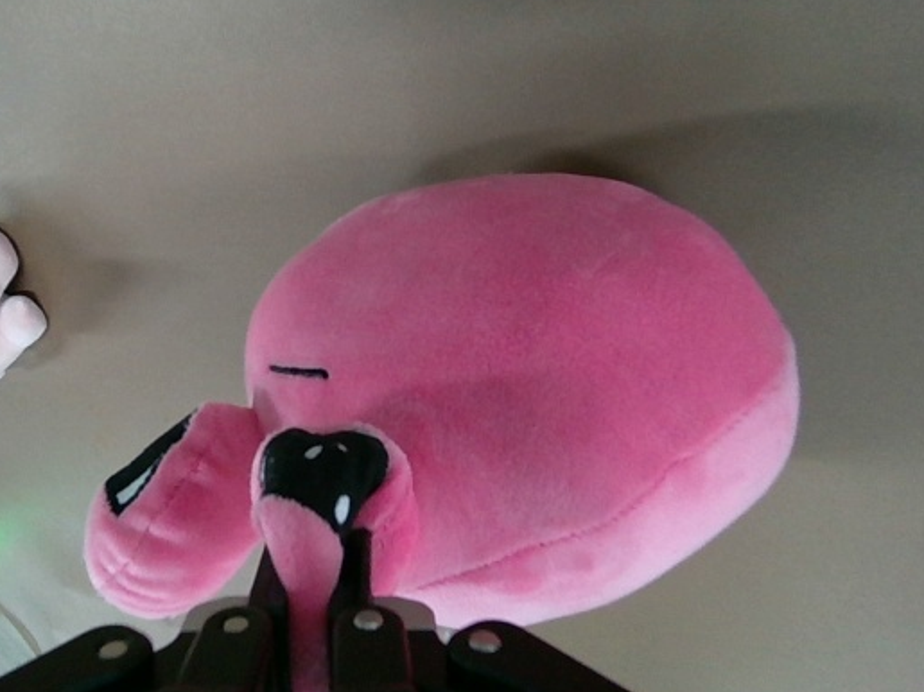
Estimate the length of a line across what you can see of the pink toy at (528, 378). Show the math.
True span ~ 18.7 cm
Endpoints: (175, 614), (727, 246)
Span in pixels = sqrt((727 - 175)**2 + (614 - 246)**2) = 663 px
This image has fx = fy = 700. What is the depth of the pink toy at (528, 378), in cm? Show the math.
Depth = focal length * true span / span in pixels = 700 * 18.7 / 663 = 19.7 cm
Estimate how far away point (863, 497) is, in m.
0.31
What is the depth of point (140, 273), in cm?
45.8
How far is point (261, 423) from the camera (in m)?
0.19
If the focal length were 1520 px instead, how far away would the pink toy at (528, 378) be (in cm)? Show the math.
Depth = focal length * true span / span in pixels = 1520 * 18.7 / 663 = 42.9 cm
